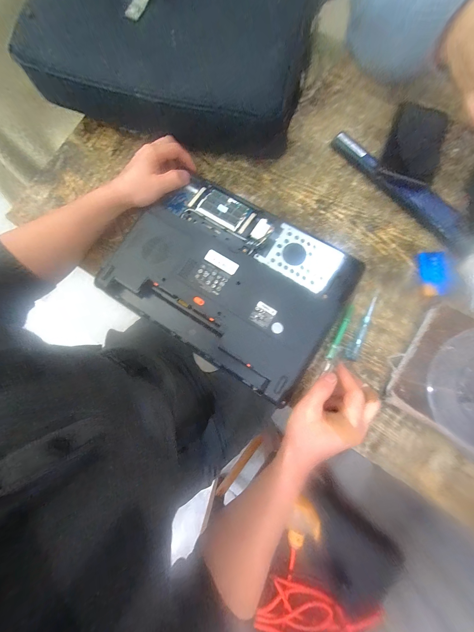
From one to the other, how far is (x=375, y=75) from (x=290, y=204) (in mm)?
280

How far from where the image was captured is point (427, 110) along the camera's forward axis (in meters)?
0.378

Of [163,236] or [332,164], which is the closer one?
[163,236]

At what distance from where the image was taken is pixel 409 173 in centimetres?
36.0

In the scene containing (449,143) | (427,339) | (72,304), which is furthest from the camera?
(72,304)

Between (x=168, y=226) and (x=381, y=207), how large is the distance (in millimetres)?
334

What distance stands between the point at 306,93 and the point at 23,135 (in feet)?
2.084

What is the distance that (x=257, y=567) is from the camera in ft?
0.857

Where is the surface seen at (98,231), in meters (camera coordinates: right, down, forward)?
(-0.223, -0.136, 0.360)

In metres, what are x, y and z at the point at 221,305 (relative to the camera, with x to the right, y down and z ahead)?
(-0.023, -0.015, 0.317)

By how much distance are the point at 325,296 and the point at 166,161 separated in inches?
12.65

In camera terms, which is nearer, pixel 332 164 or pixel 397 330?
pixel 397 330

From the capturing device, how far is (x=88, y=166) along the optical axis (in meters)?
0.623

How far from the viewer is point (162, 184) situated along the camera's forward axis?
33.8cm

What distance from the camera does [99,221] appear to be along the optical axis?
34.9 cm

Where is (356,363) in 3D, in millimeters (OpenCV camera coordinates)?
(171, 69, 323)

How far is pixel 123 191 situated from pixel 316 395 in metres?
0.381

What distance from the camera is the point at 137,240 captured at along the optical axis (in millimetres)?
331

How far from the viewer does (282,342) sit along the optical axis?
0.995ft

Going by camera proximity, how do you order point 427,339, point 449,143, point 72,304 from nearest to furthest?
point 427,339 < point 449,143 < point 72,304

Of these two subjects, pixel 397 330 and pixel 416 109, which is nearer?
pixel 397 330

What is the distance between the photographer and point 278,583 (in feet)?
1.644

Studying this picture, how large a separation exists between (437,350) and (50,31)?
63.9 centimetres
